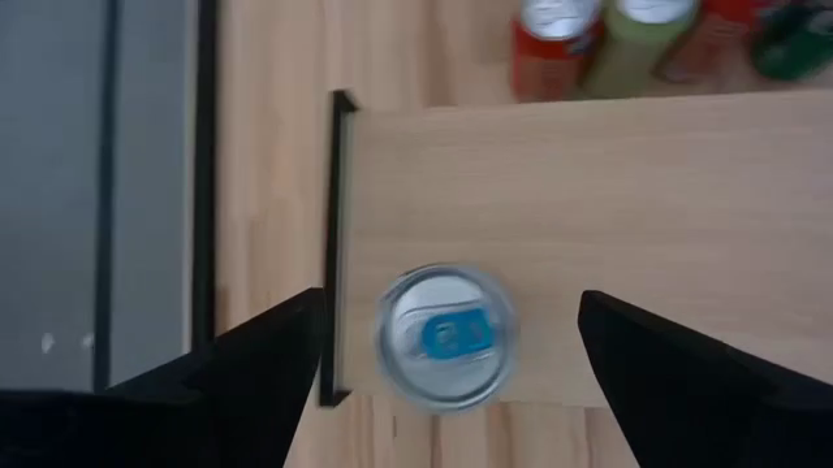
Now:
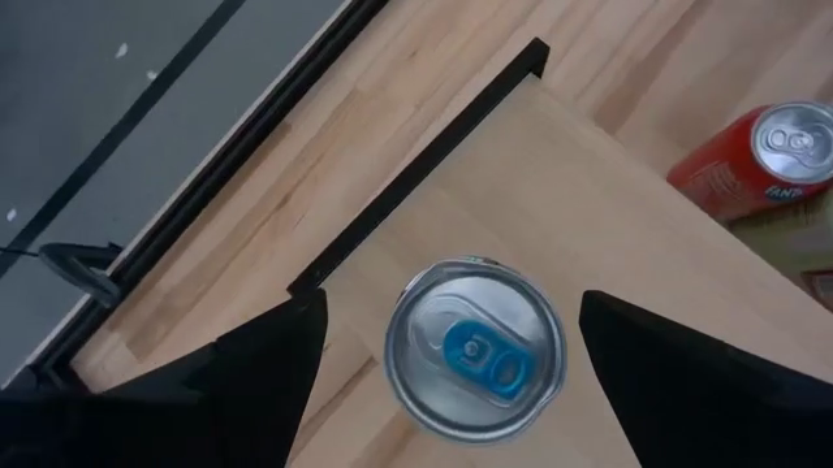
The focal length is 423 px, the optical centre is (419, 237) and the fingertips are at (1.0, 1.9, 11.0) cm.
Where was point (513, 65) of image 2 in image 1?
[335, 117]
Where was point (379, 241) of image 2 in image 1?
[350, 315]
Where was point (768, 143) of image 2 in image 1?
[541, 22]
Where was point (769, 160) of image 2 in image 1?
[554, 31]
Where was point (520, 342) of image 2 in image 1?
[471, 304]
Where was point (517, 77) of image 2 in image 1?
[337, 124]
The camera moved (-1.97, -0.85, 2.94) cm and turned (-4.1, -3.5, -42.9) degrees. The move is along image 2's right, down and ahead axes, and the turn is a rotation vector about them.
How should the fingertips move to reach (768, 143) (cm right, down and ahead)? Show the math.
In image 1: (541, 22)
Lens distortion: small
Corrected for the turn = (541, 22) rotated by (4.1, 3.5, 42.9) degrees = (704, 139)
Shift in x = 704 - 768 = -64 px
Pixels from centre = 704 - 419 = 285 px
Depth = (focal length * move right - pixels from centre * move ahead) / shift = (423 * (-1.97) - 285 * 2.94) / (-64) = (-833.31 - 837.9) / (-64) = -1671.21 / (-64) = 26.1 cm
Right of the camera: about 21.9 cm
Down from the camera: about -5.9 cm
From the fingertips = (right, down, depth) - fingertips = (21.9, -5.9, 26.1) - (1.0, 1.9, 11.0) = (20.9, -7.8, 15.1) cm
Would closing now pinch that exact spot? no
